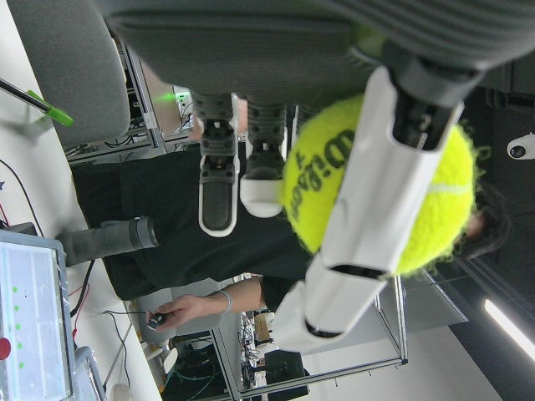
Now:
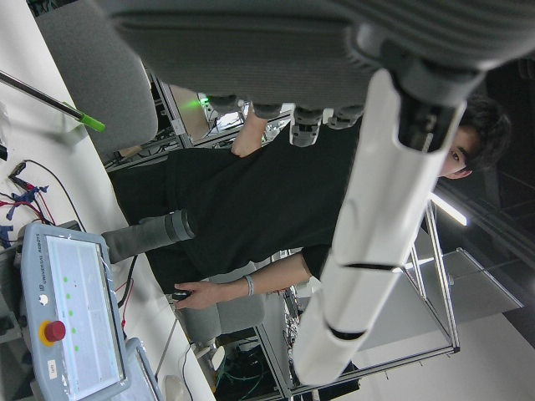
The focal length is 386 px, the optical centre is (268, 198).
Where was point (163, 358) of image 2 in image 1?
[113, 366]
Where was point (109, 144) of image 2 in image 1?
[76, 137]
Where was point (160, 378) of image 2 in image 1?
[109, 387]
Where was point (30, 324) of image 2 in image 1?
out of view
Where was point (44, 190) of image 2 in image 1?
[0, 186]
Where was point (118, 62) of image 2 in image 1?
[93, 51]
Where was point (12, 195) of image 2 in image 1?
out of view
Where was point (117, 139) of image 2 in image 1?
[84, 132]
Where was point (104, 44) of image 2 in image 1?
[80, 31]
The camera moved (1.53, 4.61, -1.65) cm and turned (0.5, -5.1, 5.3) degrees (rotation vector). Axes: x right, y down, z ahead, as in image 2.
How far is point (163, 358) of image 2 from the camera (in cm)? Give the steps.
Match in image 1: (113, 366)
Lens distortion: small
Without the rotation = (113, 366) rotated by (-0.5, 5.1, -5.3) degrees = (167, 377)
Parallax in y = 377 - 358 = 19 px
Pixels from centre = 377 - 198 = 179 px
Depth = (focal length * move down - pixels from centre * move ahead) / parallax = (386 * 4.61 - 179 * (-1.65)) / 19 = (1779.46 - (-295.35)) / 19 = 2074.81 / 19 = 109.2 cm
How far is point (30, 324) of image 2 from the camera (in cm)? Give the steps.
Match in image 1: out of view, so can't triangulate
Estimated depth ~ 54.1 cm
